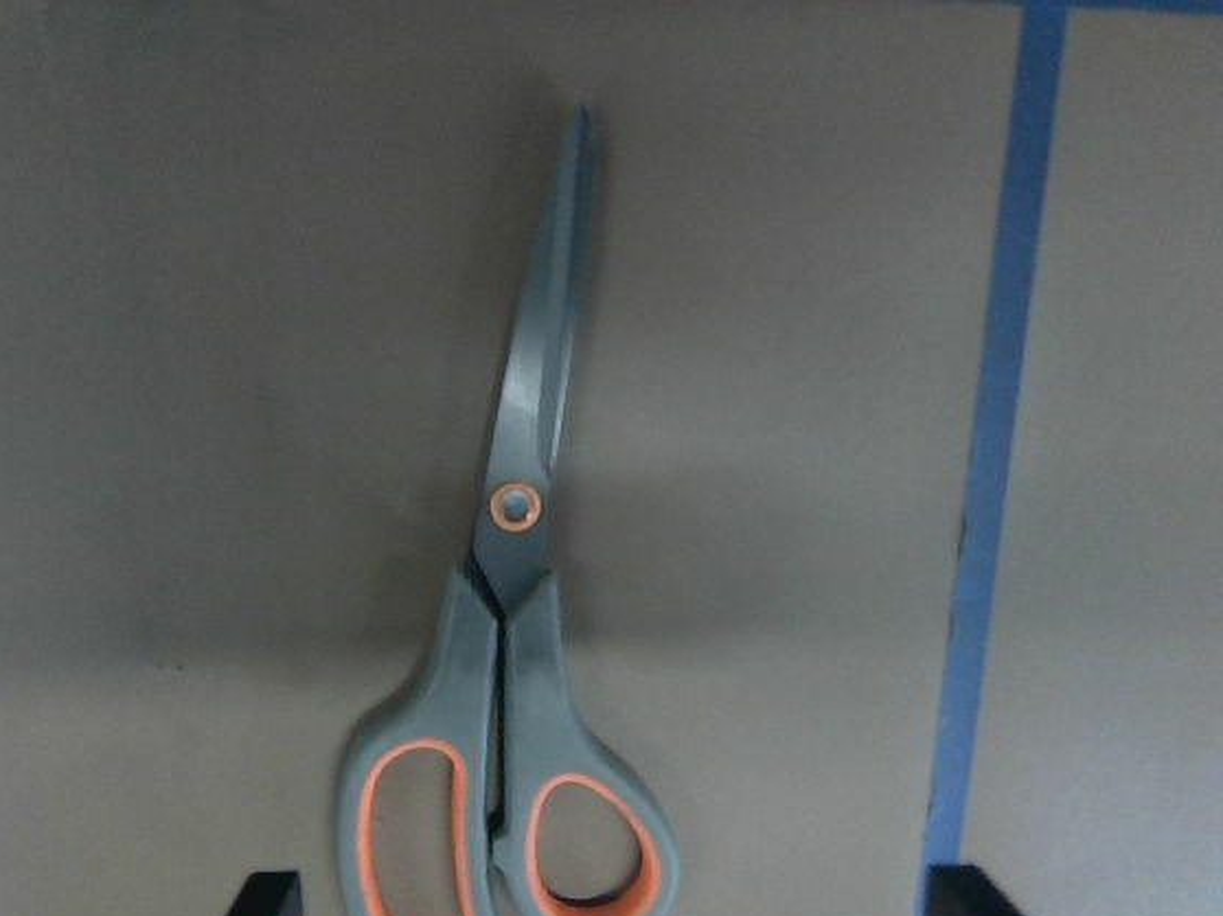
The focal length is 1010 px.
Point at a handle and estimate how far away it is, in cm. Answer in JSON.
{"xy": [441, 717], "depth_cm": 22.1}
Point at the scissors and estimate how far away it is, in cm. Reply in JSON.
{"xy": [494, 667], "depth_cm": 22.2}
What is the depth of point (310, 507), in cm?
21.8
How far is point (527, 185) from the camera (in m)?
0.207
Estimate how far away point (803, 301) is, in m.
0.217
